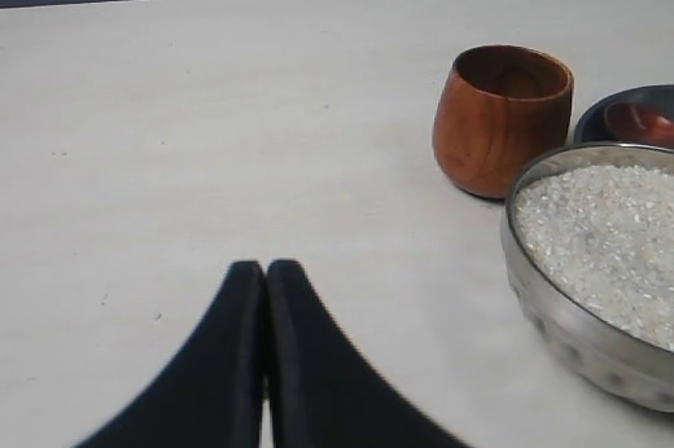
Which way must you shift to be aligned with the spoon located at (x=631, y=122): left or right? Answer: right
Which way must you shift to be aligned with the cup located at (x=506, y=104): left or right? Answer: right
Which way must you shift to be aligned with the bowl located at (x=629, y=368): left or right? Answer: right
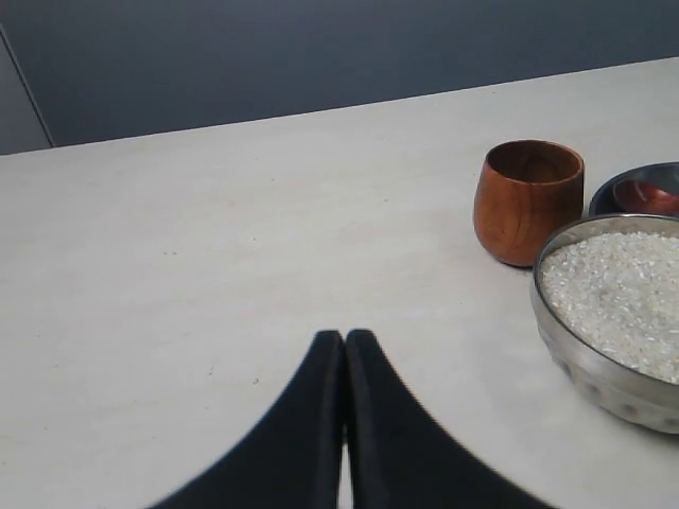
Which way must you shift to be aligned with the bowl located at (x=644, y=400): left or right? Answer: right
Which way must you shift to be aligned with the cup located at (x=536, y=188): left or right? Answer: right
